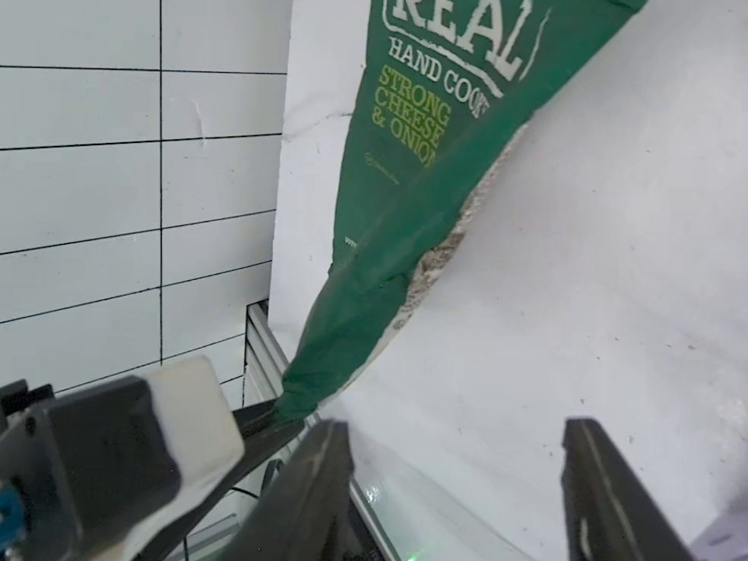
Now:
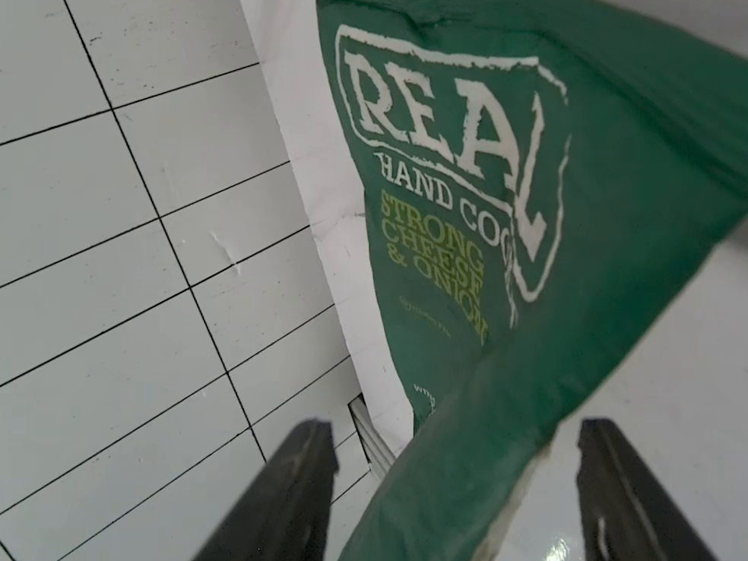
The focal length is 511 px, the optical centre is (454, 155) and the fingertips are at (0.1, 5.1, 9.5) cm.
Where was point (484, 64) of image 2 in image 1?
out of view
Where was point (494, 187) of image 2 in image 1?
[478, 59]
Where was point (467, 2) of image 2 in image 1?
out of view
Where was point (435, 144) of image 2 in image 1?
[443, 31]
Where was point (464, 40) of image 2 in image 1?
out of view
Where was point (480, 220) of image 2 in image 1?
[458, 85]
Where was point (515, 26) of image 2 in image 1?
out of view
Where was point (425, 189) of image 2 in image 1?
[421, 66]
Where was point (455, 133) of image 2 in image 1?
[464, 21]
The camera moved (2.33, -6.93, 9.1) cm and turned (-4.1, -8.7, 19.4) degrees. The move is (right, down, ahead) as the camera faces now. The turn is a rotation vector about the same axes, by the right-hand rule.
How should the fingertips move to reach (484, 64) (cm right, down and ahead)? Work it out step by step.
In image 1: out of view, so can't triangulate
Depth by eye ~ 13.1 cm
Right of the camera = (x - centre x) * depth / focal length = (484 - 454) * 13.1 / 511 = 0.8 cm
Down from the camera = (y - centre y) * depth / focal length = (64 - 155) * 13.1 / 511 = -2.3 cm
Offset = (right, down, depth) - fingertips = (0.8, -2.3, 13.1) - (0.1, 5.1, 9.5) = (0.7, -7.4, 3.6) cm
Would the fingertips close on that exact spot? no
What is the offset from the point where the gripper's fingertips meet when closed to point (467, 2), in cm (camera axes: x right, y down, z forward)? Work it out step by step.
In image 1: out of view, so can't triangulate
Depth by eye ~ 13.3 cm
Right of the camera ~ 0.3 cm
Down from the camera ~ -3.7 cm
Offset = (right, down, depth) - fingertips = (0.3, -3.7, 13.3) - (0.1, 5.1, 9.5) = (0.2, -8.8, 3.8) cm
Would the fingertips close on that exact spot? no
